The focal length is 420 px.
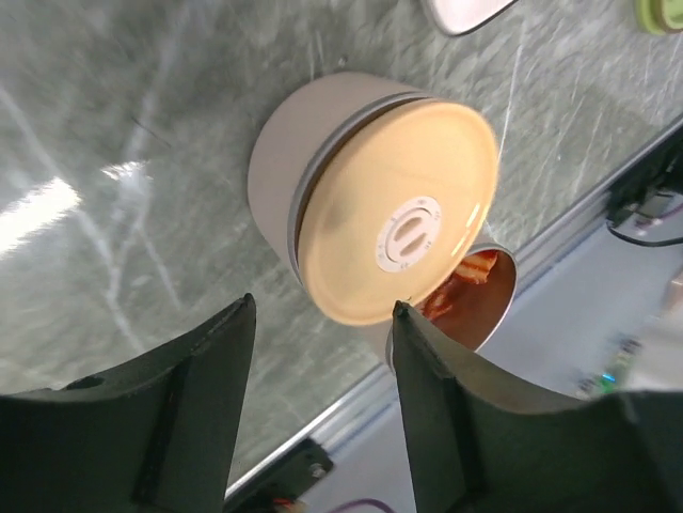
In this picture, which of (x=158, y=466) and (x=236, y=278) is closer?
(x=158, y=466)

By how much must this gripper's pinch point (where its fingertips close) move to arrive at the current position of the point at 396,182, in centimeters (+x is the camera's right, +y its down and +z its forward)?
(3.0, -5.0, 2.9)

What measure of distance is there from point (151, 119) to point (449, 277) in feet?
0.79

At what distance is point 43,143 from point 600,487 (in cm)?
20.8

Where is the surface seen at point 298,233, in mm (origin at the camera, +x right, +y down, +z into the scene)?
(-17, -10, 171)

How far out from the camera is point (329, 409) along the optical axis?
0.38 m

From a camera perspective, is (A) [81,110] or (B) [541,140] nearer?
(A) [81,110]

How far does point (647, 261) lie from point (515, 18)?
535mm

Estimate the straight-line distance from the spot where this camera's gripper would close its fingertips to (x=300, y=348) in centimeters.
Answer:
17.9

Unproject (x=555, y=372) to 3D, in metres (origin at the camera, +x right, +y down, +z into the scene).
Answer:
(0.352, 0.185, 0.677)

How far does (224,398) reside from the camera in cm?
11.1

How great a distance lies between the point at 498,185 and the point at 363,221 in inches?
8.20

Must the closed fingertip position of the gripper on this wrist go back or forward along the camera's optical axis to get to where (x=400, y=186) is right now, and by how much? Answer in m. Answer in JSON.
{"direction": "forward", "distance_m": 0.032}

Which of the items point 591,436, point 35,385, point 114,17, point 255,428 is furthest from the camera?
point 255,428

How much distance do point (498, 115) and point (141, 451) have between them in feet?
1.01

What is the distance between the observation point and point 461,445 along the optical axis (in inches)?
2.62

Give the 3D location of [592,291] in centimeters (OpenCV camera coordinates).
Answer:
(35.1, 4.4, 57.6)

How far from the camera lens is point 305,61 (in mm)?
209

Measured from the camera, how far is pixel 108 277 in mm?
212

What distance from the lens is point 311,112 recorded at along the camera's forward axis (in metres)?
0.18

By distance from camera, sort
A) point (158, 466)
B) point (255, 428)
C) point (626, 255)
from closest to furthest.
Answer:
point (158, 466) → point (255, 428) → point (626, 255)

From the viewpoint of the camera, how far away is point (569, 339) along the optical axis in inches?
24.77

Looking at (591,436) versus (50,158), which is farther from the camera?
(50,158)

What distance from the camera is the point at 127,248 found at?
21.0 cm

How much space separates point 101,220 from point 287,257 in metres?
0.09

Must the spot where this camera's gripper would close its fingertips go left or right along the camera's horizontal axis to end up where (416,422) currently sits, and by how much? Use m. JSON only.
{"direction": "right", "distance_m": 0.025}

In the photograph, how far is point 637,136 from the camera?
0.42m
